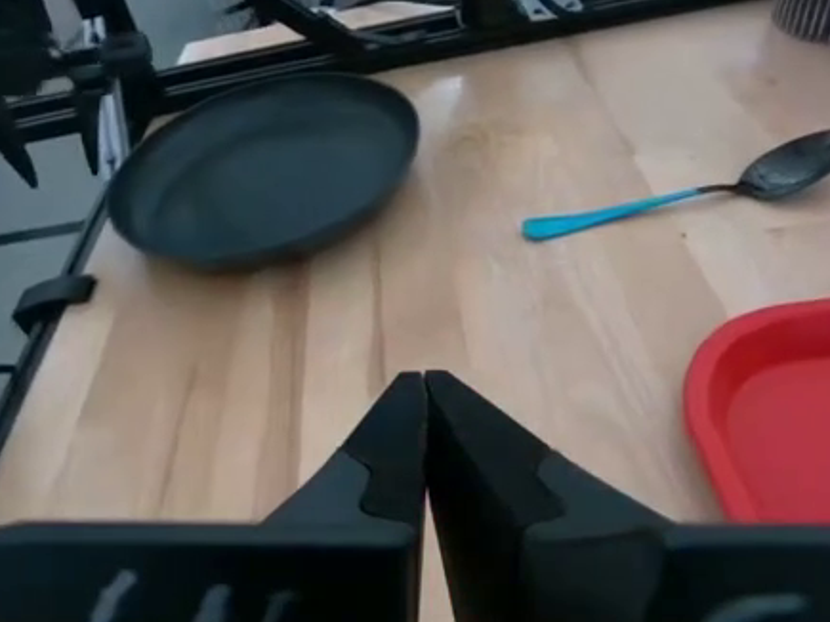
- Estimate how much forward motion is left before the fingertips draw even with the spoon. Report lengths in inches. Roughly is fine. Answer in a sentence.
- Ignoring sideways offset, the spoon is ahead of the fingertips along the gripper's pointing direction by 11 in.
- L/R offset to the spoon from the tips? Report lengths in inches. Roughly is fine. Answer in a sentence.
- To be in line with the spoon, the fingertips should slide 10 in right.
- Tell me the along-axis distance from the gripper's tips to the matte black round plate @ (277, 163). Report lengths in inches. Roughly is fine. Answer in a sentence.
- Only counting the approach direction, the matte black round plate is forward of the fingertip plane by 17 in.
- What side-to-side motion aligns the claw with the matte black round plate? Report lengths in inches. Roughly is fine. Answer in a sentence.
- I need to move sideways to line up with the matte black round plate, and the move is 3 in left.
